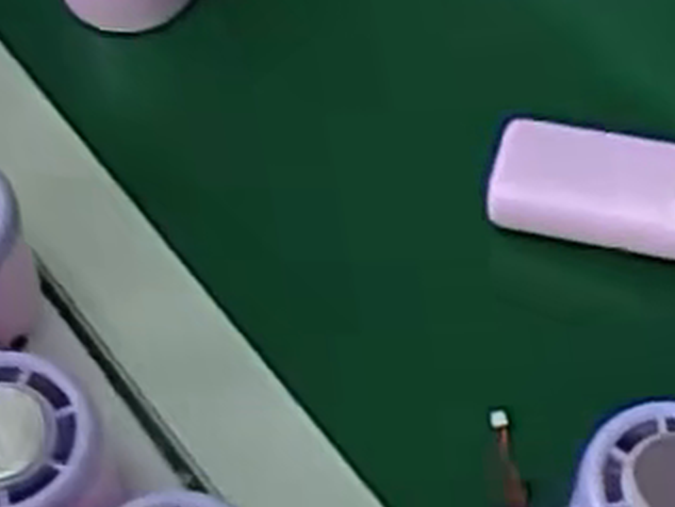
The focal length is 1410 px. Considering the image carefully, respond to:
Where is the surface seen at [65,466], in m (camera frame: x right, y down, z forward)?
(-0.078, 0.061, 0.405)

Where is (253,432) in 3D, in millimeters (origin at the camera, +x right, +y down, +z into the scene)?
(-30, 63, 498)

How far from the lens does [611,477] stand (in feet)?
1.391

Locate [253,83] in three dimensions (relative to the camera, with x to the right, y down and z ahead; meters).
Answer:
(-0.042, -0.085, 0.716)

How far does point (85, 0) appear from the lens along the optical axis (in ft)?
1.862

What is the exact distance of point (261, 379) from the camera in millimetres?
505

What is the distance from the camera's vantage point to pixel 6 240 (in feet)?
1.511

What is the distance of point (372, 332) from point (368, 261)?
0.118 ft

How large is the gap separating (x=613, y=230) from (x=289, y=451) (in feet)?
0.460

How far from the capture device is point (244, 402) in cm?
50.4

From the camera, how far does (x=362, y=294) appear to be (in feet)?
2.282

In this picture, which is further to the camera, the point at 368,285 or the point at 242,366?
the point at 368,285

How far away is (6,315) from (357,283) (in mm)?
258

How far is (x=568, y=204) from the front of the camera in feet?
1.657

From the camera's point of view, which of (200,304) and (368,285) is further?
(368,285)

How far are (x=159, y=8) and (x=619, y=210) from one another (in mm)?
202

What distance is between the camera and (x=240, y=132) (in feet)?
2.318

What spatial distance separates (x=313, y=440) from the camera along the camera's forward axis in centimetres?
49.2

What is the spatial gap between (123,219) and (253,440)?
0.099m

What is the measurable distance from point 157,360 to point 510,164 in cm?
14.6
